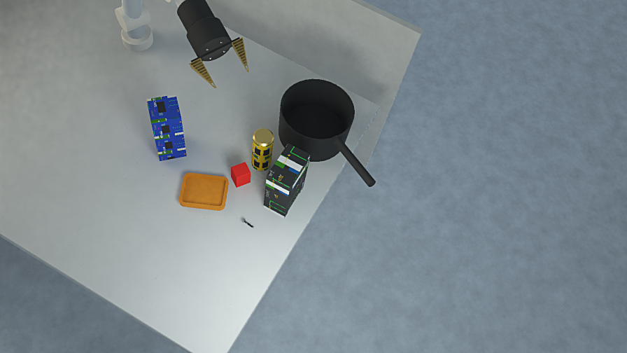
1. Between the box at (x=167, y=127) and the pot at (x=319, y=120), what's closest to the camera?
The closer one is the box.
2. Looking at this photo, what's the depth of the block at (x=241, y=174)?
I'd estimate 1.41 metres.
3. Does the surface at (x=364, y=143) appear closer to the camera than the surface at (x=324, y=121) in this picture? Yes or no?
No.
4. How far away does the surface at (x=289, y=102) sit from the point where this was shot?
1.55 metres from the camera.
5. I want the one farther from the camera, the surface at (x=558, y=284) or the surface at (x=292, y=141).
The surface at (x=558, y=284) is deeper.
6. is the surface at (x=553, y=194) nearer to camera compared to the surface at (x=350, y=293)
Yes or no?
No.
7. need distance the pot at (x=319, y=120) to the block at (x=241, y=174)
That's roughly 0.31 metres.
